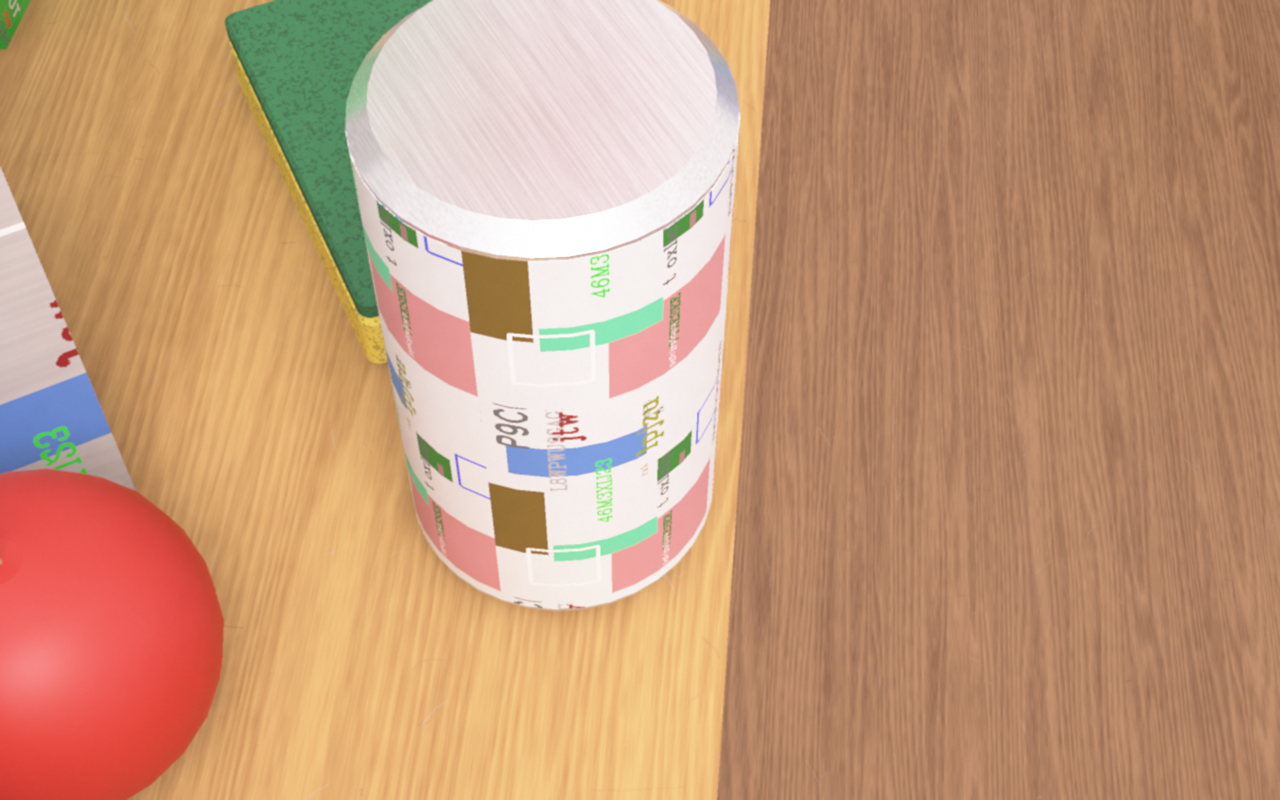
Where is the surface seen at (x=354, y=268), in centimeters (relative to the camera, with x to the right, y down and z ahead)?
(-6.4, -3.0, 39.7)

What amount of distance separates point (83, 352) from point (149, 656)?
123 millimetres

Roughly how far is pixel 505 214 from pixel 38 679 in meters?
0.12

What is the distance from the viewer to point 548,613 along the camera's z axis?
373mm

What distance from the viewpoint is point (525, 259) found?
0.28m

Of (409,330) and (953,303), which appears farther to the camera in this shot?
(953,303)

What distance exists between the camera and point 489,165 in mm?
282

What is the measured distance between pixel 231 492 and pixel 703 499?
106mm

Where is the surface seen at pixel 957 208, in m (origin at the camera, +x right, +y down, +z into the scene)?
(0.286, -0.173, 1.589)

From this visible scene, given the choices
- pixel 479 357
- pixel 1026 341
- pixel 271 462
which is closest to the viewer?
pixel 479 357

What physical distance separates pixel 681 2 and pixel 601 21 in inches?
7.42

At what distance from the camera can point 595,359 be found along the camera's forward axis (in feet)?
0.98

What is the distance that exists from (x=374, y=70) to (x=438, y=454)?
7.7cm

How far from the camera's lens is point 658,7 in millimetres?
304

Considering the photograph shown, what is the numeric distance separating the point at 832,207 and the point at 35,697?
133.5 centimetres

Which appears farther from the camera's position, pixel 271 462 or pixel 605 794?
pixel 271 462

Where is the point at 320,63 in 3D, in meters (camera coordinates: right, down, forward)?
(-0.079, -0.083, 0.435)

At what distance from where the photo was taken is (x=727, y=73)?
299 mm

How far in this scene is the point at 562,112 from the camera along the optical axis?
289 millimetres

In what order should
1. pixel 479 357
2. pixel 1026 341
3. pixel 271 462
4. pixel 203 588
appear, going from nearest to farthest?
pixel 479 357 → pixel 203 588 → pixel 271 462 → pixel 1026 341

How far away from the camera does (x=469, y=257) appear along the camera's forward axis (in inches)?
10.98

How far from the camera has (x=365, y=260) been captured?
0.40 meters

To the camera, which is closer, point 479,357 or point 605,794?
point 479,357
